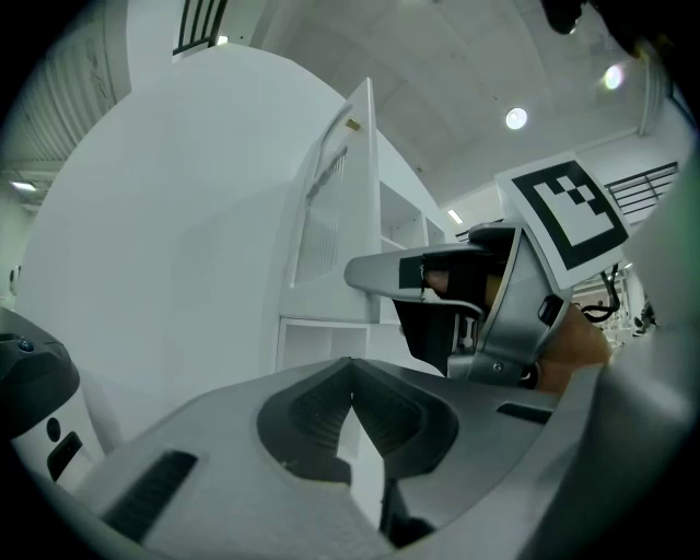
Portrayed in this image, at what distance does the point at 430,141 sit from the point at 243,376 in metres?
6.028

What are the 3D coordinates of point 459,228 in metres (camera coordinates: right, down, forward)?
(3.462, -1.558, 4.555)

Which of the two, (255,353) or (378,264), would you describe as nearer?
(378,264)

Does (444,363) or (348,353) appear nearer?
(444,363)

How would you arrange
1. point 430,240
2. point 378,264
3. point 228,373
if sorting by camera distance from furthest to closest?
point 430,240 > point 228,373 > point 378,264

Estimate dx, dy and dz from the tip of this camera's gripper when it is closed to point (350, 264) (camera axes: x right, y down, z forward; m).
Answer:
(-0.007, -0.065, 0.033)

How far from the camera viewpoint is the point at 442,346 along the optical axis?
0.122 meters

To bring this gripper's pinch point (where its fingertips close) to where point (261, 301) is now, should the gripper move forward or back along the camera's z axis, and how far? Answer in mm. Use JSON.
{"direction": "forward", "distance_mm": 446}

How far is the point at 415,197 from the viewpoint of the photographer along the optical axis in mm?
1481

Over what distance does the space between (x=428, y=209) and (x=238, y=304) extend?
73.59 inches

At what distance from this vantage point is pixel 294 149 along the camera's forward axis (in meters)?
0.741

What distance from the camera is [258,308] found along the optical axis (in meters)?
0.544

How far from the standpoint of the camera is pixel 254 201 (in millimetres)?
592

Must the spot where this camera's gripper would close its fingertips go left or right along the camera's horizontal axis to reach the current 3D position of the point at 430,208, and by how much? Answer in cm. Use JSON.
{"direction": "right", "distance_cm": 90.2}

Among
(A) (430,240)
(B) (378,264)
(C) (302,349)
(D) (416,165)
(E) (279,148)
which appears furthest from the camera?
(D) (416,165)

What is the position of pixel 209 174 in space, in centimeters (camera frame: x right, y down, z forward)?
(-57.5, -42.2, 49.0)

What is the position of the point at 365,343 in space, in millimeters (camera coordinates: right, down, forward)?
(50, 212, 504)

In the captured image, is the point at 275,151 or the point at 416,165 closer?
the point at 275,151

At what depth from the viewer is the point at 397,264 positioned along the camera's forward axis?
0.104 meters

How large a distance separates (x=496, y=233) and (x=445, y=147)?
584.7 centimetres

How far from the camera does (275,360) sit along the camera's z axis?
344 millimetres

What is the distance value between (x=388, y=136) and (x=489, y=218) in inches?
152.72

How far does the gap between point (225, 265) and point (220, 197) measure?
11.04 inches

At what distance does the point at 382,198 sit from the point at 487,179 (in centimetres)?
526.5

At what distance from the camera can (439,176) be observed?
4.147 meters

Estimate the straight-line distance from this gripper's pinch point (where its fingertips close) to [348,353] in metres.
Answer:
0.508

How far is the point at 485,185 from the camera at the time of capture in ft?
12.036
